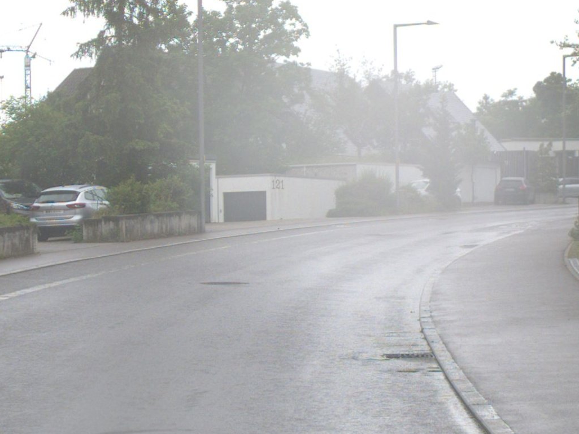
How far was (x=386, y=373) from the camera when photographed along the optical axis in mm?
18086

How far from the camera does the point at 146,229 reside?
50533 mm

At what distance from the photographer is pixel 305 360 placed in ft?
62.7

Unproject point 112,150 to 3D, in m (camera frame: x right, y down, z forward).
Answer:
(-5.26, -1.95, 57.26)

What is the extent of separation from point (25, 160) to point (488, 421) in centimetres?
4854

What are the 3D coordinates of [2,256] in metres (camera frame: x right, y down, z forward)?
(-5.75, 0.79, 38.59)

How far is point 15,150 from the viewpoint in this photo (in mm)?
61651

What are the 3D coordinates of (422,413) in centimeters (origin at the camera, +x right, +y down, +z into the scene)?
(100, 148, 1465)

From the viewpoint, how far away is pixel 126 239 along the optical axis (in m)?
49.7

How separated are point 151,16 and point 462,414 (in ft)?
149

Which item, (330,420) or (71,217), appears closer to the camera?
(330,420)

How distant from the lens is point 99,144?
56719mm

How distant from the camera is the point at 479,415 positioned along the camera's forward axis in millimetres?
14448

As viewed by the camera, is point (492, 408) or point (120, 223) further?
point (120, 223)

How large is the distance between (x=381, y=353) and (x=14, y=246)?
20585 mm

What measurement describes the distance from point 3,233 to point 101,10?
860 inches

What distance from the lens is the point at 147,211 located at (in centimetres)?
5153

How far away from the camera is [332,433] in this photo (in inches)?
526

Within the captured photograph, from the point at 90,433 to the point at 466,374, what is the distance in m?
5.37

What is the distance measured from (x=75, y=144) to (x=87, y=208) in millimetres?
7244
